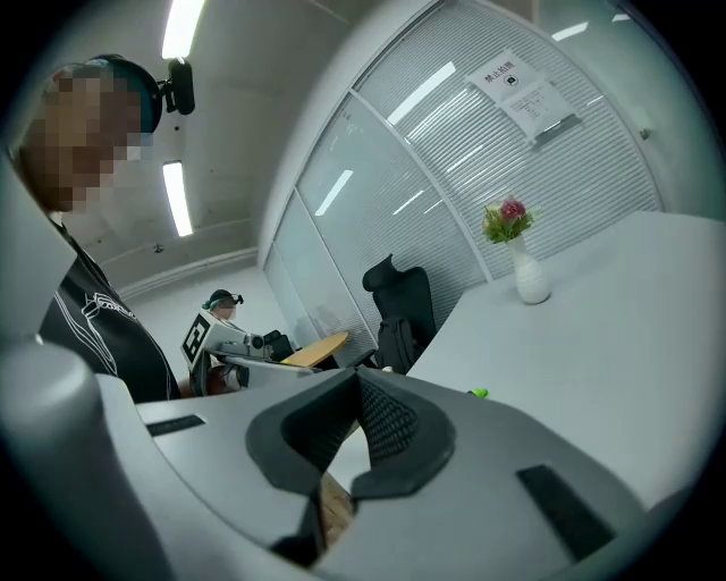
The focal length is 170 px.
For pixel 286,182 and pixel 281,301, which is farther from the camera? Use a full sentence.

Of pixel 286,182 and pixel 281,301, the one sitting further away is pixel 281,301.

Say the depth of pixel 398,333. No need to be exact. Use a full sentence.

Pixel 398,333 appears at a camera distance of 1.0 metres.

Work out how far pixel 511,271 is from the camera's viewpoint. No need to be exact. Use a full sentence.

From the viewpoint of this photo, pixel 511,271 is 0.7 metres away.

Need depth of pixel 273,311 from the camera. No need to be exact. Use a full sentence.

The distance from the camera to pixel 273,311 comes out to 3.5 metres.

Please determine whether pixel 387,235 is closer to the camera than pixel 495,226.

no

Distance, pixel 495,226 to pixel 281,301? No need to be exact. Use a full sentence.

The direct distance between pixel 495,226 and pixel 281,301 works out to 3.5 metres.

